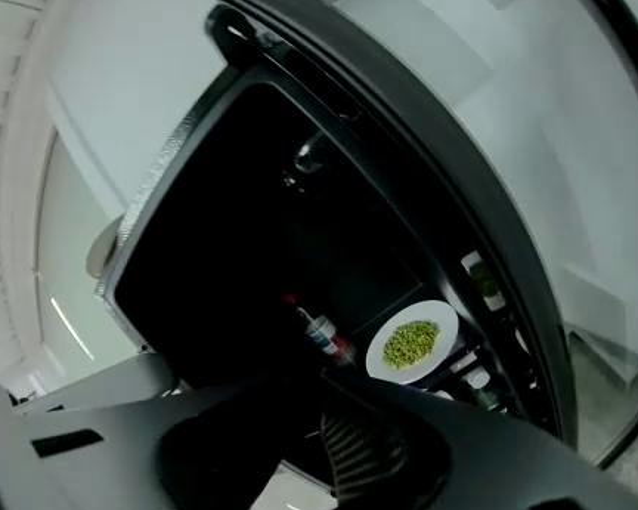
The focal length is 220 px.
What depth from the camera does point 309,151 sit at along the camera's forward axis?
0.617ft

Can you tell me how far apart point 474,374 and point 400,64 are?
17.88 inches

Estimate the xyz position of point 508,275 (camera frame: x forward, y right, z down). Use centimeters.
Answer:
(9.7, 9.8, 1.0)

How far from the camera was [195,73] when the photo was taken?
1.484 feet

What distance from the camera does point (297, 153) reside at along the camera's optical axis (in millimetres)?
195

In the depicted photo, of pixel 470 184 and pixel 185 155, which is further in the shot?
pixel 185 155

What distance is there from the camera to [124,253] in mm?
201

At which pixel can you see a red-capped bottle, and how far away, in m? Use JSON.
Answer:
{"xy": [321, 330], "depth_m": 0.472}

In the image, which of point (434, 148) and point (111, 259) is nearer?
point (434, 148)

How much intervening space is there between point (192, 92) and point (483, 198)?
69.4 cm

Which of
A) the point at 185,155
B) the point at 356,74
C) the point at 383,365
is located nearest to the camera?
the point at 356,74

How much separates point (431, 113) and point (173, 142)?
0.20 metres

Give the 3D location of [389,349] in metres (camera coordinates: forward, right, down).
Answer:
(0.318, 0.108, 0.143)

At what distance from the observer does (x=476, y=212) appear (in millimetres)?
91

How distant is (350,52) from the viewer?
0.265 feet

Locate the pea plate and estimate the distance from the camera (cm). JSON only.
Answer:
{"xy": [409, 342], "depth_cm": 29.6}

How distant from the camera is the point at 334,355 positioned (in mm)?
480

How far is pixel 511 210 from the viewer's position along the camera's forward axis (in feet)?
0.29

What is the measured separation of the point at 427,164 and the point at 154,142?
0.76 meters
